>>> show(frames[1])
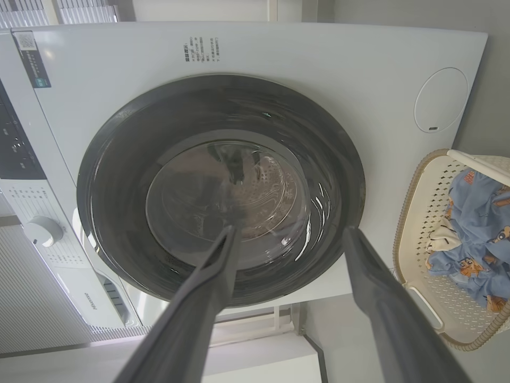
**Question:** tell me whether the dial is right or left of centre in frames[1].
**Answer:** left

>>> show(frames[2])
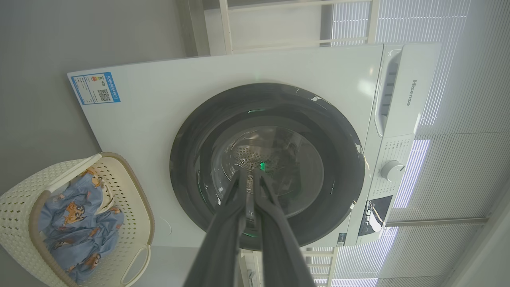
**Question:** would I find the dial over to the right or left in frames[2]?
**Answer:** right

